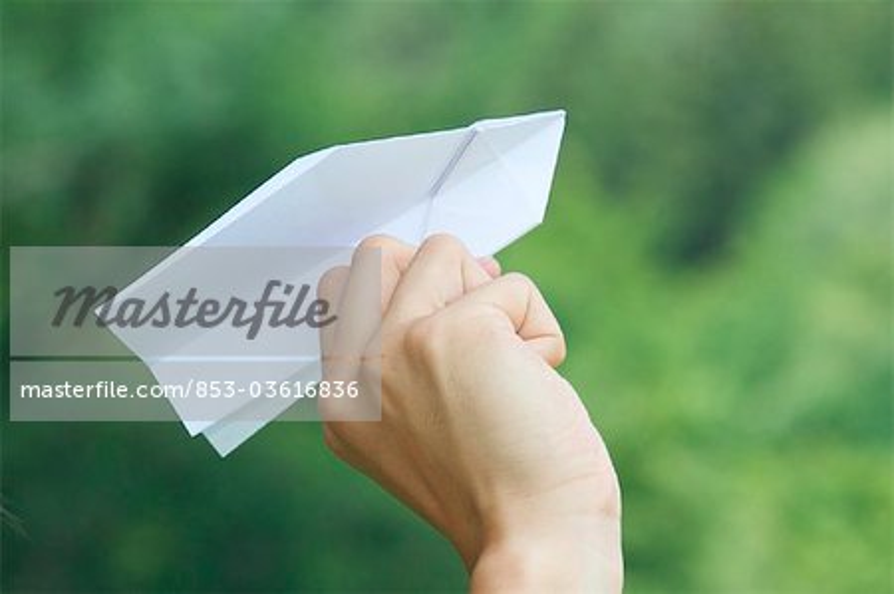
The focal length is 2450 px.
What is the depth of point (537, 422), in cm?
78.6
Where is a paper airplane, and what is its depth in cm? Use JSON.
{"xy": [392, 203], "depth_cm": 88.2}
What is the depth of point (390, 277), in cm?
83.4
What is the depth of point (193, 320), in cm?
84.0
